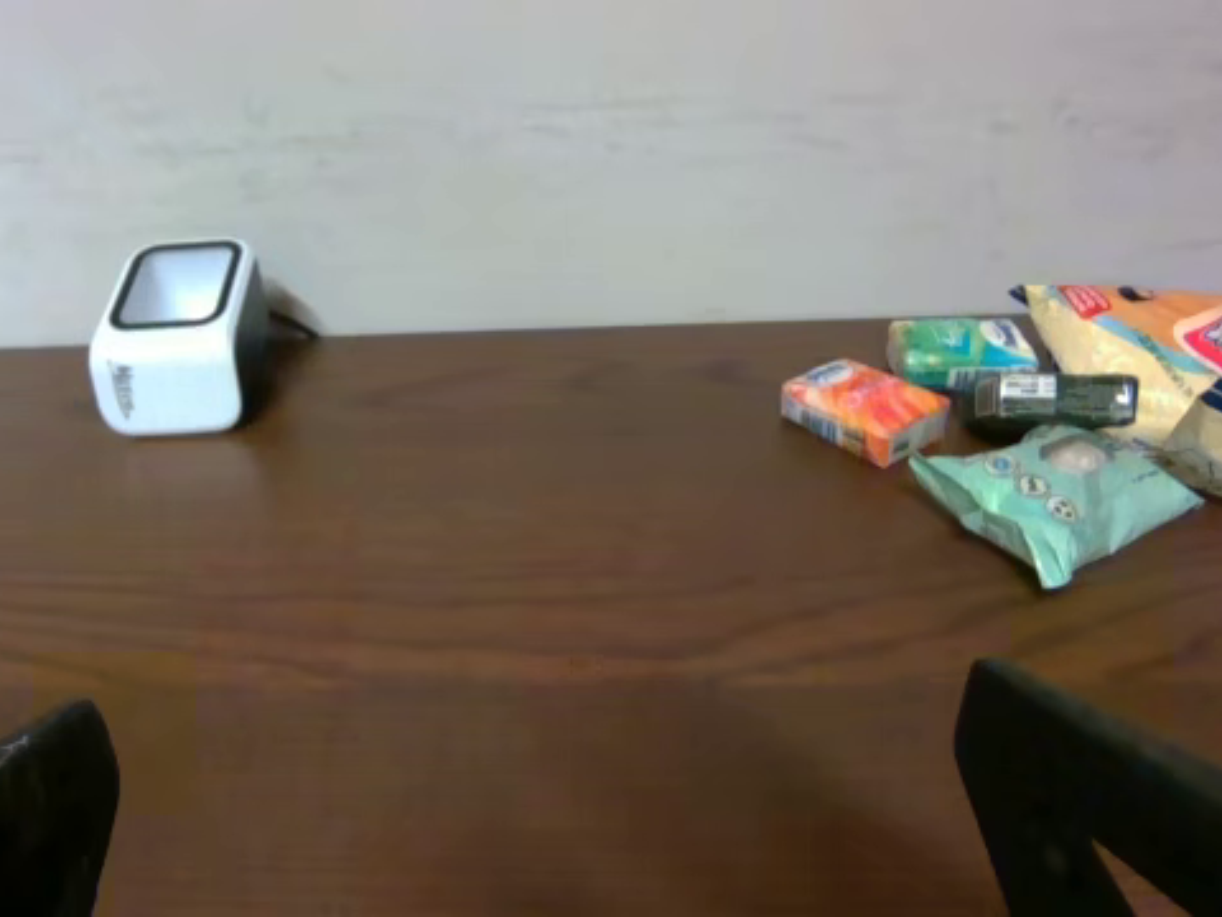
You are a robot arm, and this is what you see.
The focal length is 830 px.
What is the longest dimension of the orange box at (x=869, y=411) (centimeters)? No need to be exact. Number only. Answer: 8
